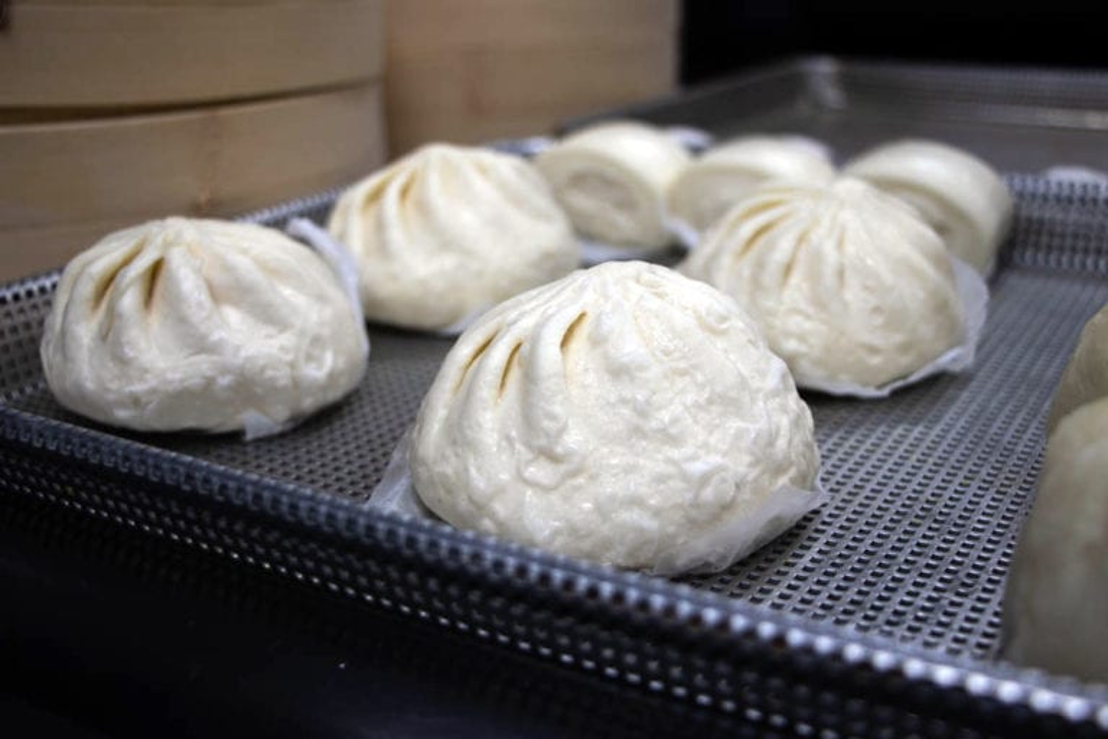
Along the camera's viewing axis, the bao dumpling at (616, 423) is 0.39 m out.
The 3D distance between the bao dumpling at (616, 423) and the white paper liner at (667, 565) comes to 0.03 m.
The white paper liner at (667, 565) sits 0.39 m from the camera.
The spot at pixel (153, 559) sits 0.39 m from the camera.
